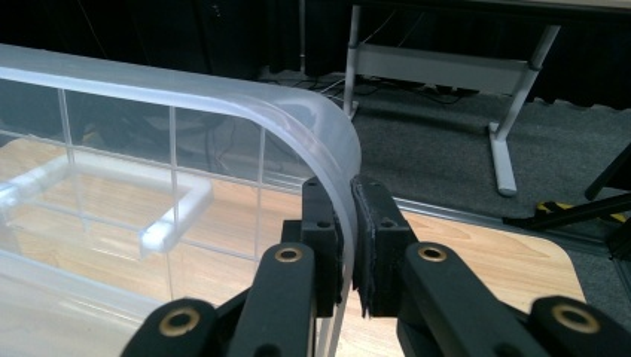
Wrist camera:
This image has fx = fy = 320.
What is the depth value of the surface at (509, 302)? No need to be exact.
0.3 meters

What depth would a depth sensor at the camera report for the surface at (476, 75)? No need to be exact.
1.4 meters

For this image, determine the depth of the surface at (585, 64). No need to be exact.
1.6 meters

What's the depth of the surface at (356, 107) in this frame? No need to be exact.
1.7 meters

